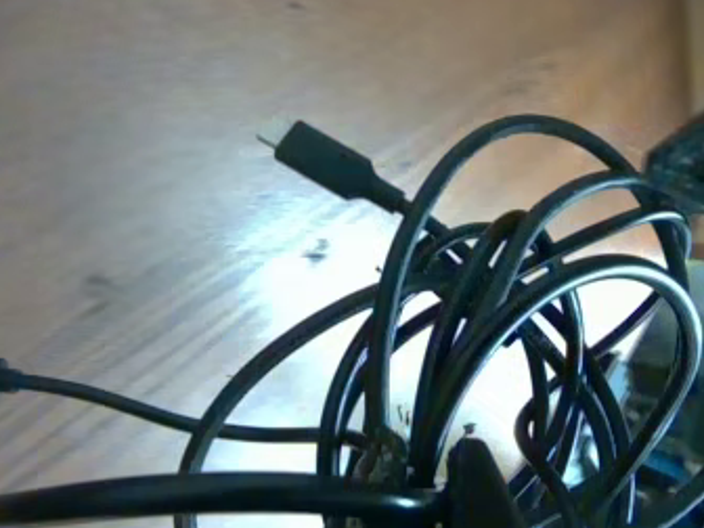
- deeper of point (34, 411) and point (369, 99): point (369, 99)
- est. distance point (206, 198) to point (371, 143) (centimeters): 11.4
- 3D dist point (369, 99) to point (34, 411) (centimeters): 22.5
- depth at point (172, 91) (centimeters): 29.7
